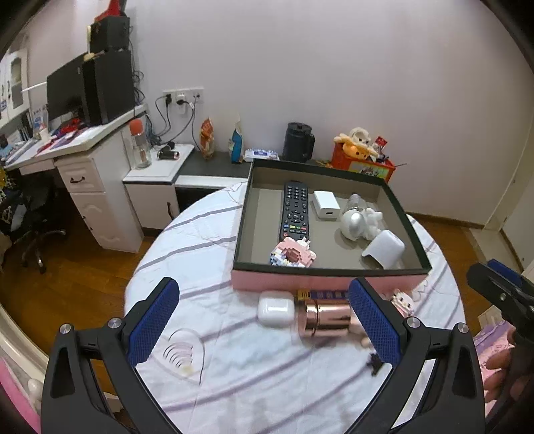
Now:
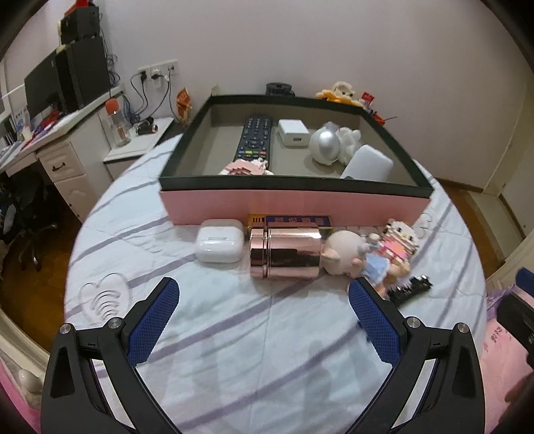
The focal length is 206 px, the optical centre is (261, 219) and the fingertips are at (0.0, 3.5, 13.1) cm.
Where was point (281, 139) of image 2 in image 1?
[316, 210]
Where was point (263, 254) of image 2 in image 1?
[314, 323]
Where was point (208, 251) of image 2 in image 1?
[269, 318]
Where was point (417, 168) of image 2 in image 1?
[422, 249]
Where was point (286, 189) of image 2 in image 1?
[328, 276]
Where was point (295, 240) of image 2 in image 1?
[335, 314]
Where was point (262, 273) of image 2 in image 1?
[311, 334]
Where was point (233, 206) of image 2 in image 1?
[287, 284]
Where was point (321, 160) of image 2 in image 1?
[349, 237]
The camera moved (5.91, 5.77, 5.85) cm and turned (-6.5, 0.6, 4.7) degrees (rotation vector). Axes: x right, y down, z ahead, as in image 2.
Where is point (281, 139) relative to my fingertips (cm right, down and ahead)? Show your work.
Same point in image 1: (316, 210)
Lens distortion: too large to triangulate
Depth ≈ 29.3 cm
Right of the camera ≈ 3.0 cm
Down from the camera ≈ -12.1 cm
From the fingertips = (right, down, depth) - fingertips = (3.0, -12.1, 29.3) - (0.0, 3.5, 13.1) = (3.0, -15.6, 16.2) cm
Between the fingers? no
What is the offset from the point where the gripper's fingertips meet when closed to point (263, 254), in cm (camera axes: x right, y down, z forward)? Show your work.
Same point in image 1: (314, 323)
Lens distortion: too large to triangulate
Depth ≈ 14.3 cm
Right of the camera = (x - centre x) × depth / focal length = (263 - 261) × 14.3 / 206 = 0.1 cm
Down from the camera = (y - centre y) × depth / focal length = (254 - 219) × 14.3 / 206 = 2.4 cm
From the fingertips = (right, down, depth) - fingertips = (0.1, 2.4, 14.3) - (0.0, 3.5, 13.1) = (0.1, -1.1, 1.2) cm
Between the fingers? maybe
